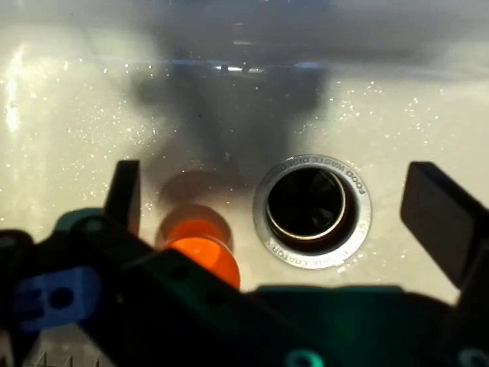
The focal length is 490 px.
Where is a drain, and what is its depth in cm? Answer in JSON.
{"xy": [311, 199], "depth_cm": 48.7}
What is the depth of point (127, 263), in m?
0.10
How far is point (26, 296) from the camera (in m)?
0.11
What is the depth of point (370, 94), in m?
0.46
